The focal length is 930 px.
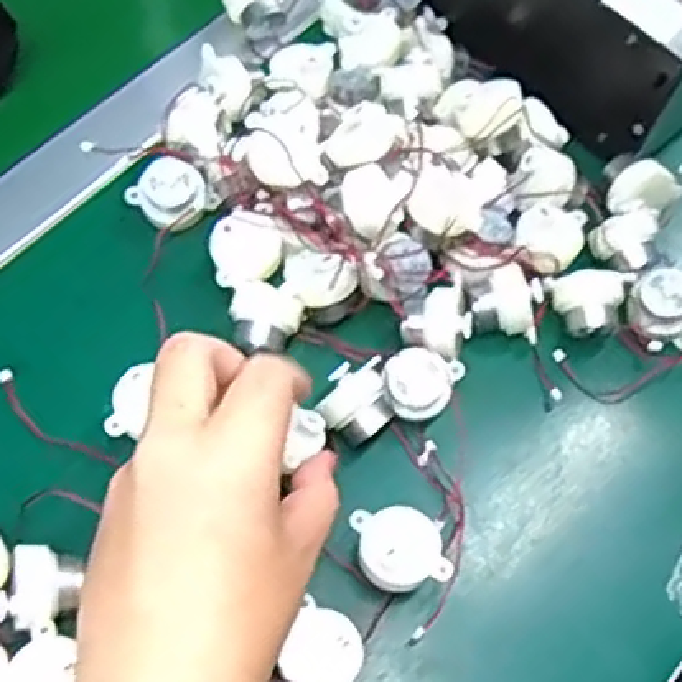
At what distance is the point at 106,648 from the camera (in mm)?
288

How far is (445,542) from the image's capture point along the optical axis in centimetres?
37.5

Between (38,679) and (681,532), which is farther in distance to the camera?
(681,532)

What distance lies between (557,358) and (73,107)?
2.423 ft

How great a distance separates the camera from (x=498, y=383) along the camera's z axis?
43.4cm

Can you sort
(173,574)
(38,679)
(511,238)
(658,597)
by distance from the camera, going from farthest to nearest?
1. (511,238)
2. (658,597)
3. (38,679)
4. (173,574)

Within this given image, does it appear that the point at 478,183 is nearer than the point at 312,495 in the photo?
No

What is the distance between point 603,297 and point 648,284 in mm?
23

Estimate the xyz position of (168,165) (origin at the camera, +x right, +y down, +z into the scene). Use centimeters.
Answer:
(-8.0, -8.1, 43.9)

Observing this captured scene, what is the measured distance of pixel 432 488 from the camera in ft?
1.326

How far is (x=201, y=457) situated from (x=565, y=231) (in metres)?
0.234

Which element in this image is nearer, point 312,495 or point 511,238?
point 312,495

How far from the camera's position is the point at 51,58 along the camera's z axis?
38.58 inches

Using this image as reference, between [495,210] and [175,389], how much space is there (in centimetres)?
19.8

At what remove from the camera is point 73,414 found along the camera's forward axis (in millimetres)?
497

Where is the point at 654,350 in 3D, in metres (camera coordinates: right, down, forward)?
(0.145, 0.005, 0.435)

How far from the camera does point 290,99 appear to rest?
1.554 ft

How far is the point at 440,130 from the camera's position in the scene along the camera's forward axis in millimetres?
465

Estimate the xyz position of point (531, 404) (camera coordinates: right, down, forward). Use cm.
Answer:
(8.8, 3.0, 43.2)

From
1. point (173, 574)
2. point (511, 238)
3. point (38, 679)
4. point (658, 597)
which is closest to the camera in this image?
point (173, 574)

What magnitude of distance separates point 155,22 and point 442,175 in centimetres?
66.2

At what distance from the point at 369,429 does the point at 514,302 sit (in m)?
0.091

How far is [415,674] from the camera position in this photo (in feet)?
1.209
